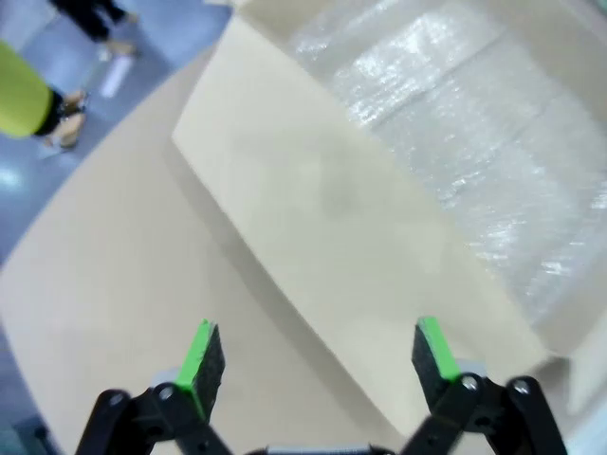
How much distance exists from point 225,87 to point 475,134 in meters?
0.23

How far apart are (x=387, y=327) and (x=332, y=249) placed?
6.5cm

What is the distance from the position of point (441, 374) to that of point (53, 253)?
43.5cm

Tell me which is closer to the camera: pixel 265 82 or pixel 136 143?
pixel 265 82

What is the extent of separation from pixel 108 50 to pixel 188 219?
181.5 cm

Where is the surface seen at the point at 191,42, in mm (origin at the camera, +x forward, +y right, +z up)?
(1499, -568, 967)

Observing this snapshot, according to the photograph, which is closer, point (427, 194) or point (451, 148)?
point (427, 194)

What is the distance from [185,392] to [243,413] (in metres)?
0.23

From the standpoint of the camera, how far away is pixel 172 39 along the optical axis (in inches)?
60.30

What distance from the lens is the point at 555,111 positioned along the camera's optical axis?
272mm

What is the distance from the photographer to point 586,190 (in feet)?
0.84

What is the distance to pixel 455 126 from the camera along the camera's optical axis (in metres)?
0.29

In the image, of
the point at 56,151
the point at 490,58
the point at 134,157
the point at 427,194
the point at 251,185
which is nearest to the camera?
the point at 427,194

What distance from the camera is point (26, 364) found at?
333 millimetres

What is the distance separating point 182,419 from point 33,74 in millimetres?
1793

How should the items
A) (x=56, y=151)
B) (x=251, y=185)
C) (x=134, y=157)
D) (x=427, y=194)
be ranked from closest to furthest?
1. (x=427, y=194)
2. (x=251, y=185)
3. (x=134, y=157)
4. (x=56, y=151)

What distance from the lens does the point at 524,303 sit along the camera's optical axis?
0.839 ft

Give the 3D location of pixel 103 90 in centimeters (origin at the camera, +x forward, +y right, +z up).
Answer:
(154.3, -108.3, 77.3)

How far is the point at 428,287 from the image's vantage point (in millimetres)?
202

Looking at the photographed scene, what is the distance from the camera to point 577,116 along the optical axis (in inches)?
10.44

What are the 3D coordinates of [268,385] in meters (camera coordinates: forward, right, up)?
(0.287, -0.031, -0.137)

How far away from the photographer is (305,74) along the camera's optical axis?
216 mm

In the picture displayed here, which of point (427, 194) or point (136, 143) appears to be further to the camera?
point (136, 143)
